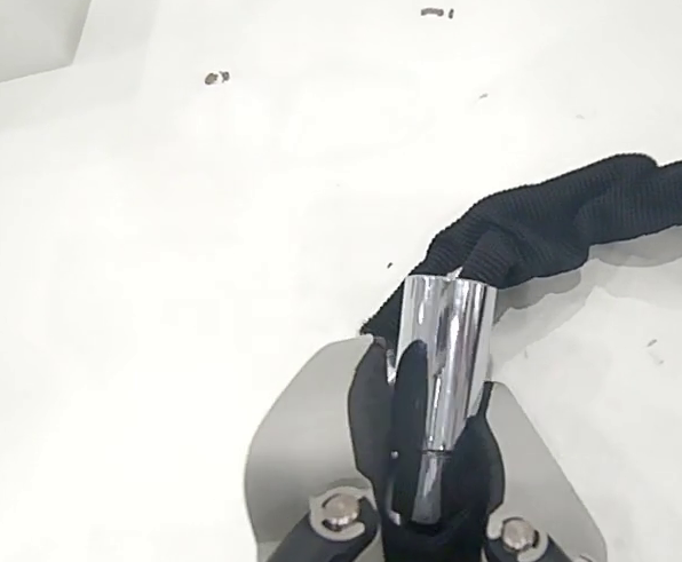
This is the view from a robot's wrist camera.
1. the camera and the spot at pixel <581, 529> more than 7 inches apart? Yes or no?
no
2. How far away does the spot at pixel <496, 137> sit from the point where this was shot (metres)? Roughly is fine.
roughly 0.17 metres
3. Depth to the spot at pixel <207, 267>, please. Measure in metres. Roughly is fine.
roughly 0.18 metres
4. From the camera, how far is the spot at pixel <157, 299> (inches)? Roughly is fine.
roughly 7 inches
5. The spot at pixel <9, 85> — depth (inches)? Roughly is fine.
roughly 10 inches
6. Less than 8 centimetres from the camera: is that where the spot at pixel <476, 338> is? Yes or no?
no
